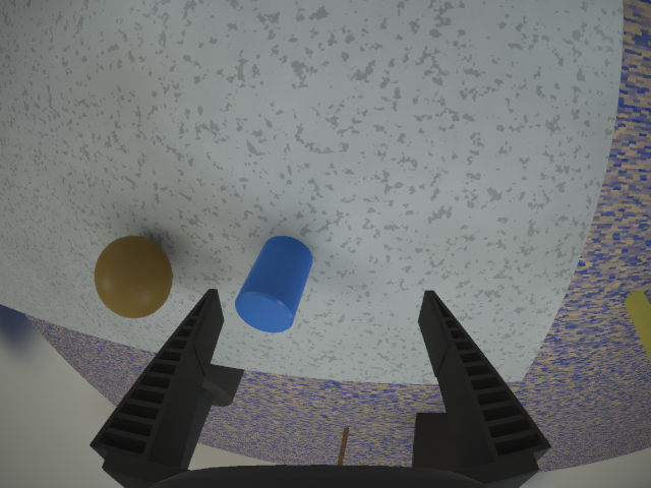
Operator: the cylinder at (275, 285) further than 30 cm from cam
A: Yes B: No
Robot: B: No
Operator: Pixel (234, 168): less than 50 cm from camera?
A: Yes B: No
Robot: A: Yes
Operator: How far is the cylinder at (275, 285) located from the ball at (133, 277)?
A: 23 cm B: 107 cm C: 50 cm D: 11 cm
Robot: D: 11 cm
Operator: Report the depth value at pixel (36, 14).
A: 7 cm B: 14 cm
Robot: B: 14 cm
